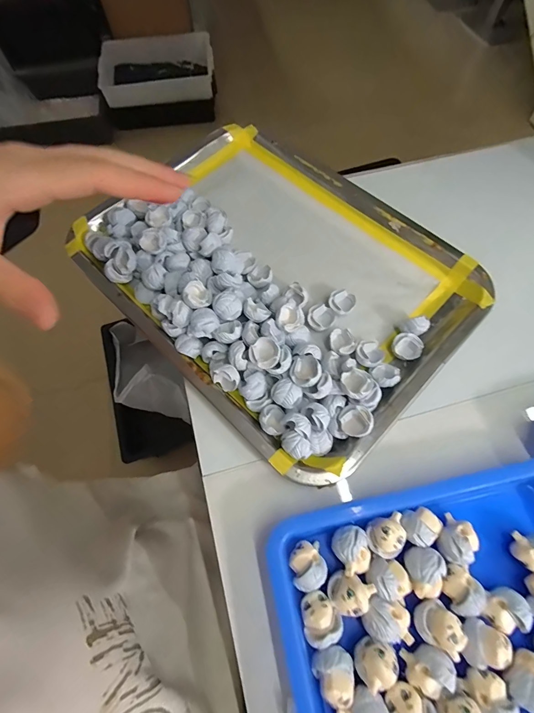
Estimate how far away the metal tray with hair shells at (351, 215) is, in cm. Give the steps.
Edge pixels: (86, 216), (346, 477)
Physical size ~ 35.7 cm
Size in the image = sqrt((346 - 86)**2 + (477 - 216)**2) = 368 px
Focal length ~ 350 px
Depth = focal length * physical size / size in the image = 350 * 35.7 / 368 = 34.0 cm
